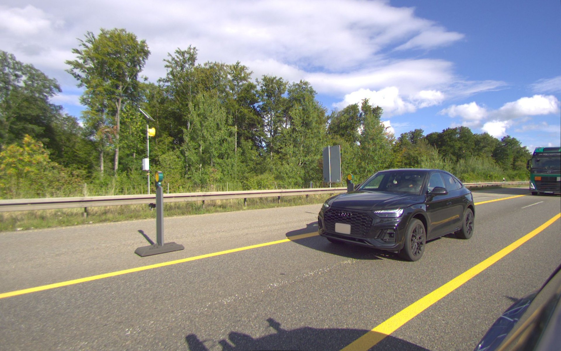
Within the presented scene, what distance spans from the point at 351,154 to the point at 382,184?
30756mm

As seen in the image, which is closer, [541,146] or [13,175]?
[13,175]

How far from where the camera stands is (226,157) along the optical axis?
27.3 metres

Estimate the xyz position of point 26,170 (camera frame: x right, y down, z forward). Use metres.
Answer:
(-14.14, -0.07, 16.39)

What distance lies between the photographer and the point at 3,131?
161ft

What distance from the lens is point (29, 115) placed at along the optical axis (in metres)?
53.8

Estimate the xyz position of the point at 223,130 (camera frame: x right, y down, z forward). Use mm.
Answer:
(-4685, -3553, 25557)

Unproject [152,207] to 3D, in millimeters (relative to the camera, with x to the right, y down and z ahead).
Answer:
(-4442, 1201, 10359)

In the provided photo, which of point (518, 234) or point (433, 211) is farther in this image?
point (518, 234)

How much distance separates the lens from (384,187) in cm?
741

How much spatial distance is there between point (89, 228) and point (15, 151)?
1395 cm

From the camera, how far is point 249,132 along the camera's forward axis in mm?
74998

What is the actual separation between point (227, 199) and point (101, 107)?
49104 mm

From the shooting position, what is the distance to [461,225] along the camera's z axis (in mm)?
6525

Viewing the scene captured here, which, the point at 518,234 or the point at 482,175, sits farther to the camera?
the point at 482,175

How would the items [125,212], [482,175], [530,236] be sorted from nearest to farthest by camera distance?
[530,236] < [125,212] < [482,175]

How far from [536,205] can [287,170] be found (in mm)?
20203

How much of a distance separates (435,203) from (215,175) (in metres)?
18.9

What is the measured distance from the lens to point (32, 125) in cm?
5104

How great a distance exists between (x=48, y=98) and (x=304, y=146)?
5062 centimetres

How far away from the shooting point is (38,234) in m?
6.81

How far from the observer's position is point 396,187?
7.02 m

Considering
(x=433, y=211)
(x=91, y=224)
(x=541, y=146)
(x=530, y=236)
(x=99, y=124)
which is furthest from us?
(x=99, y=124)
